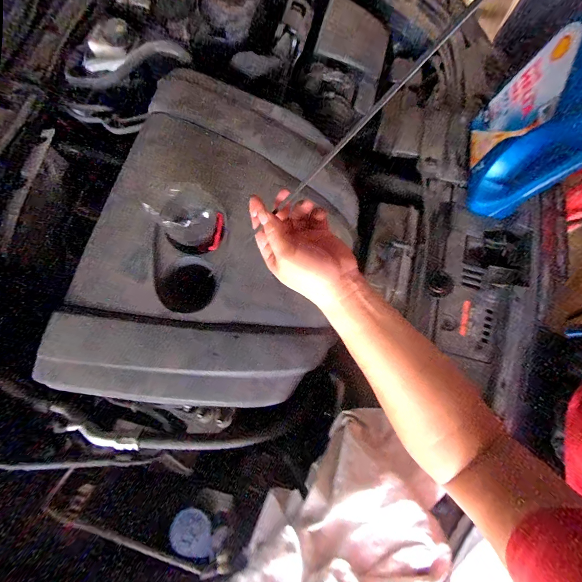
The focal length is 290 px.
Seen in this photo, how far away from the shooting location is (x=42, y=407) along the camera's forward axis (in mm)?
505

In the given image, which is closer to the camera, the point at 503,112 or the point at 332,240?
the point at 332,240

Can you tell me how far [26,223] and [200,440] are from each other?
0.570 m

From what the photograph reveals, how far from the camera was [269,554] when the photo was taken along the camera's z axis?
0.383m

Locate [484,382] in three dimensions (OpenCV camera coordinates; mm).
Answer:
(337, 160, 513)

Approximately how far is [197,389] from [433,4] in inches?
40.92

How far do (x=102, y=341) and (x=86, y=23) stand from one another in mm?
652

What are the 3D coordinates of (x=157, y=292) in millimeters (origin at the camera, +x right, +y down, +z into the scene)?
(-201, 3, 445)

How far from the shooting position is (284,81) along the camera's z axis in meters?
0.627

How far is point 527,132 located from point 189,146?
57.5 cm

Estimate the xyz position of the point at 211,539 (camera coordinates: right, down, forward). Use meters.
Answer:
(-0.114, 0.359, 0.426)

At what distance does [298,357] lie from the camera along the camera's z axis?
47.8 centimetres

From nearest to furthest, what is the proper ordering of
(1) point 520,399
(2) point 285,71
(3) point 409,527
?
1. (3) point 409,527
2. (1) point 520,399
3. (2) point 285,71

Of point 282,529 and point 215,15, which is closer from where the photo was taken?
point 282,529

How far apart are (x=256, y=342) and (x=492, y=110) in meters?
0.652

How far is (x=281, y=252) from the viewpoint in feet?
0.956

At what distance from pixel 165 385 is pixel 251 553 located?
0.820 feet

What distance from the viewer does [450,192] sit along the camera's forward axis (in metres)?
0.617

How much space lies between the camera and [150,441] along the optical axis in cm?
43.6

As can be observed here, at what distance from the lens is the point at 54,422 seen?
1.627 feet

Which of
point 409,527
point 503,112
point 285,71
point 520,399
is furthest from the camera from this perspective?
point 285,71

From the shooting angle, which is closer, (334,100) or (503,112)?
(503,112)

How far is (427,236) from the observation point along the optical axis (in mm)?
594
